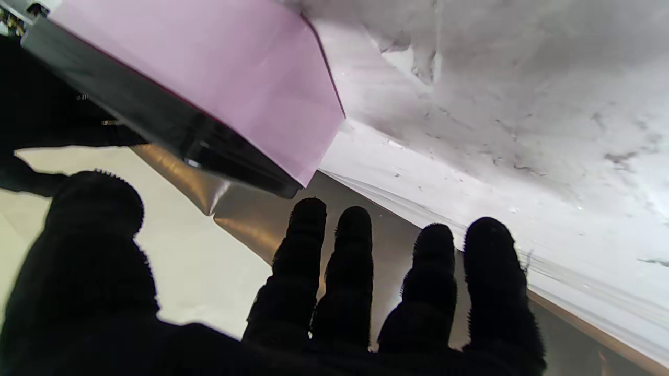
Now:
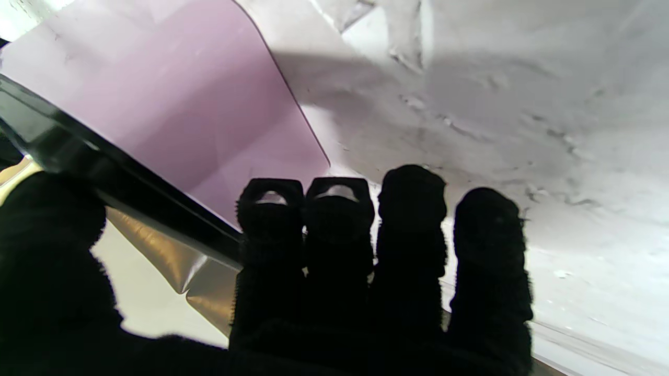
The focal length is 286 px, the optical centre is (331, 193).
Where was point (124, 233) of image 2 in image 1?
[148, 162]
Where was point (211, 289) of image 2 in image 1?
[235, 211]
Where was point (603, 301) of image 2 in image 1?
[539, 228]
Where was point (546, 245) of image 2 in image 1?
[504, 191]
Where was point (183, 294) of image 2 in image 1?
[210, 216]
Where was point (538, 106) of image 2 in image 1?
[498, 115]
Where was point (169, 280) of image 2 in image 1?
[196, 203]
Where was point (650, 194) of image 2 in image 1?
[557, 168]
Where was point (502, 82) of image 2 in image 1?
[478, 100]
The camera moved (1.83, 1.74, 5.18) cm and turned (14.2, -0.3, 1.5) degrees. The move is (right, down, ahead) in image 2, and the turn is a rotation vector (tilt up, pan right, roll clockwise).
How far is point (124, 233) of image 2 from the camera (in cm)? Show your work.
Match in image 1: (148, 162)
Lens distortion: small
Corrected for the turn = (148, 162) rotated by (-14.2, 0.3, -1.5) degrees = (149, 238)
Shift in x = 149 − 124 = 25 px
Pixels from centre = 149 − 331 = -182 px
Depth = (focal length × move right − pixels from centre × move ahead) / shift = (286 × 1.83 − (-182) × 5.18) / 25 = (523.38 − (-942.76)) / 25 = 1466.14 / 25 = 58.6 cm
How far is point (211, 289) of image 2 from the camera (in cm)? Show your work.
Match in image 1: (235, 211)
Lens distortion: small
Corrected for the turn = (235, 211) rotated by (-14.2, 0.3, -1.5) degrees = (233, 287)
Shift in x = 233 − 211 = 22 px
Pixels from centre = 233 − 331 = -98 px
Depth = (focal length × move right − pixels from centre × move ahead) / shift = (286 × 1.83 − (-98) × 5.18) / 22 = (523.38 − (-507.64)) / 22 = 1031.02 / 22 = 46.9 cm
